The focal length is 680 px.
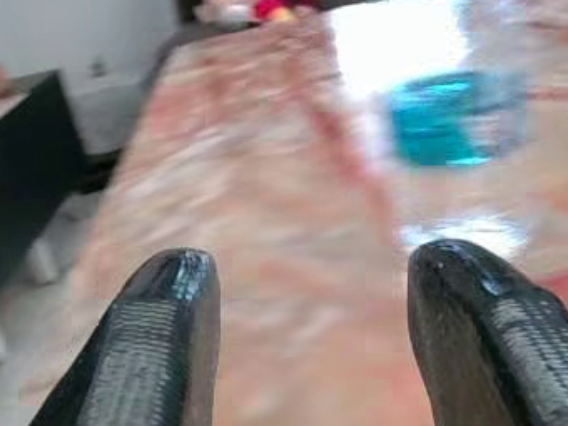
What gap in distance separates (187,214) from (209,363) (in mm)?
280

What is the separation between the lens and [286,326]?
0.248m

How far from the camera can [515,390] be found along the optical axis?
0.209ft

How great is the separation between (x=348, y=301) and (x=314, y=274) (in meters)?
0.026

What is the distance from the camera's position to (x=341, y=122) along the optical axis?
445mm

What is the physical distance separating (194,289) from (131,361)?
0.059ft

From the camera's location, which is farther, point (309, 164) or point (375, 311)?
point (309, 164)

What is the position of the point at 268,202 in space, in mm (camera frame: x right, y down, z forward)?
(-8, -5, 354)

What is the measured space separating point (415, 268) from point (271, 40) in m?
0.692

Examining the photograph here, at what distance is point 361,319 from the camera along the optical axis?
242 mm

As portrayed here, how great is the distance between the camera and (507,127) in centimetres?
23.4

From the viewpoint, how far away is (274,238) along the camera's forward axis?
316mm

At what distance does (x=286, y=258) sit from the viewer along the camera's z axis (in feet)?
0.967

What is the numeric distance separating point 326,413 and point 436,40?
123 millimetres

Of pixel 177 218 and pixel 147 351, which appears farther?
pixel 177 218

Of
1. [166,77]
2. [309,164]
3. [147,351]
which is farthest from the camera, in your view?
[166,77]

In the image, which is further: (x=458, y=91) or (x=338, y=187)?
(x=338, y=187)

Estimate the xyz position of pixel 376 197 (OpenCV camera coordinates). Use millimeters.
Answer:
(45, -8, 330)

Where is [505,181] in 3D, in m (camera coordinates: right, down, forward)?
(0.079, -0.011, 0.243)

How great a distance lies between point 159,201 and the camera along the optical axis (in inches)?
15.32

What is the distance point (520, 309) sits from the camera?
72mm

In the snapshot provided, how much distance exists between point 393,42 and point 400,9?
0.037ft

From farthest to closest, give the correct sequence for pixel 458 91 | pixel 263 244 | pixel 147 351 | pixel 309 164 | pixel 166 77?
pixel 166 77
pixel 309 164
pixel 263 244
pixel 458 91
pixel 147 351
